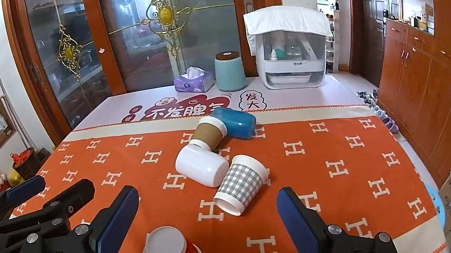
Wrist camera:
distance camera the brown cup at (210, 131)
Answer in a sentence.
=> Measured from the camera, the brown cup at (210, 131) is 17.6 inches away.
How broad is the teal canister at (230, 72)? Answer in a sentence.
=> A grasp on the teal canister at (230, 72) requires a jaw opening of about 4.4 inches.
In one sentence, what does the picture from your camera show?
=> It shows a group of tipped-over cups on an orange patterned tablecloth, with dark gripper parts in the foreground and a room with wooden doors and cabinets behind.
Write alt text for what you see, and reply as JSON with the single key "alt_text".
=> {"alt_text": "Several cups lying on their sides on an orange tablecloth with a white pattern, seen past dark gripper parts, with a tissue box and a white rack at the back of the table."}
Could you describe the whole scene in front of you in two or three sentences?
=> I'm looking at a table covered with an orange cloth with a white H-like pattern, on which several cups lie on their sides, including a checked one, a white one, a brown one and a blue one. Behind them, a tissue box, a teal container and a white rack with a cloth over it stand near the far edge of the table. Wood-framed glass doors with gold decoration and wooden cabinets are in the background, and dark gripper parts show at the bottom of my view.
